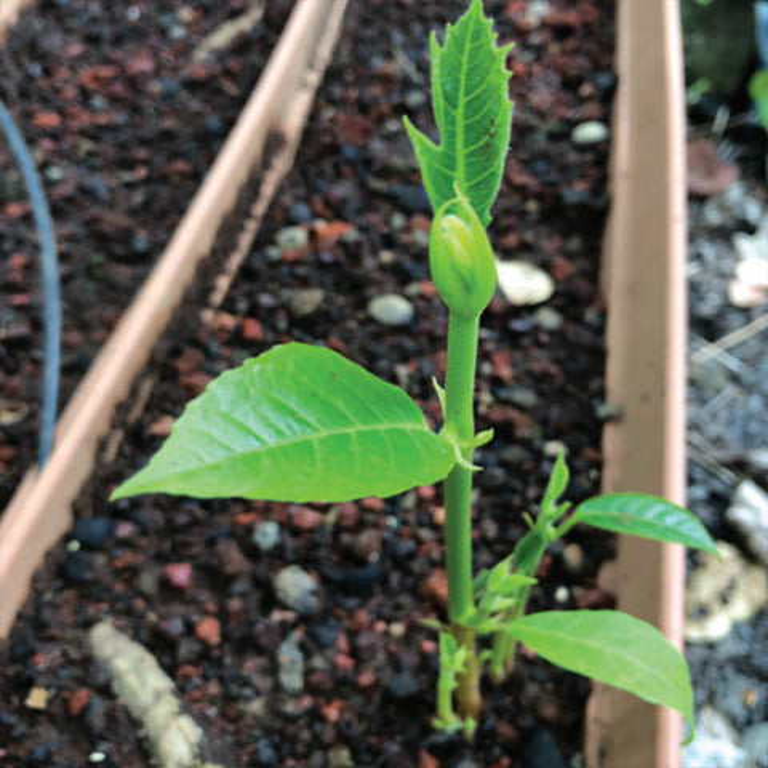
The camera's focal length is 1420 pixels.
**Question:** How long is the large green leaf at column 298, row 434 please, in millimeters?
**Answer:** approximately 92 millimeters

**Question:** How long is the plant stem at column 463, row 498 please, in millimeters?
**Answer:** approximately 130 millimeters

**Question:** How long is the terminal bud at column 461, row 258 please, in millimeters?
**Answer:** approximately 31 millimeters

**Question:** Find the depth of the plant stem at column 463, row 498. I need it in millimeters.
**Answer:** approximately 466 millimeters

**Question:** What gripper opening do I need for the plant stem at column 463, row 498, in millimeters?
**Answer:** approximately 7 millimeters

